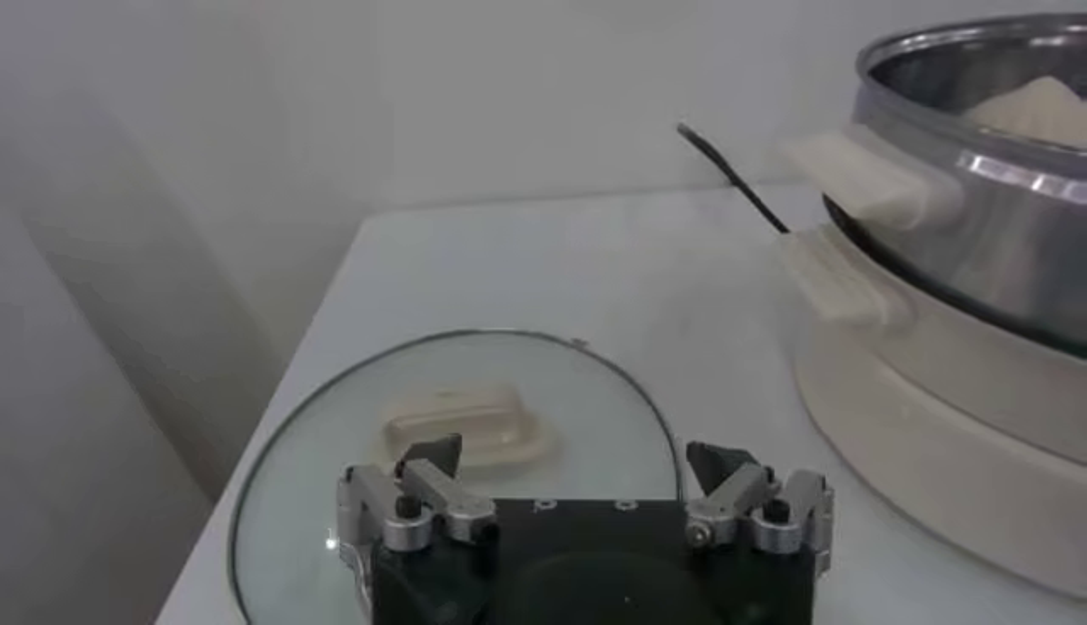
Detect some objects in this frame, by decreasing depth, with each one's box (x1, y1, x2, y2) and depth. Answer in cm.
1. glass pot lid: [228, 331, 681, 625], 38.0 cm
2. beige food item: [965, 76, 1087, 149], 31.8 cm
3. white electric cooker: [781, 14, 1087, 598], 26.9 cm
4. stainless steel steamer pot: [827, 14, 1087, 357], 22.7 cm

